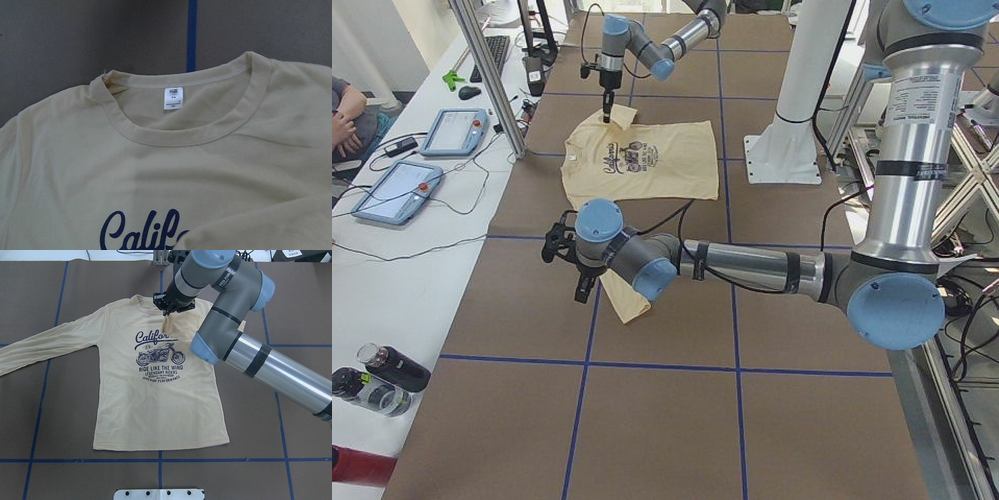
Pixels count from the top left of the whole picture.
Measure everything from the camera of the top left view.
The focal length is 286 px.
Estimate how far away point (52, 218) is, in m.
0.334
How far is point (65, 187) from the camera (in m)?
0.337
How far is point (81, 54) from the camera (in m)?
0.368
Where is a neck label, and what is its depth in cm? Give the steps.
Position in the image: (173, 96)
Opposite edges: (173, 87), (173, 109)
Size in pixels = 109 - 87 = 22 px
Actual size ≈ 2.6 cm
Depth = focal length * actual size / size in pixels = 286 * 2.6 / 22 = 33.8 cm
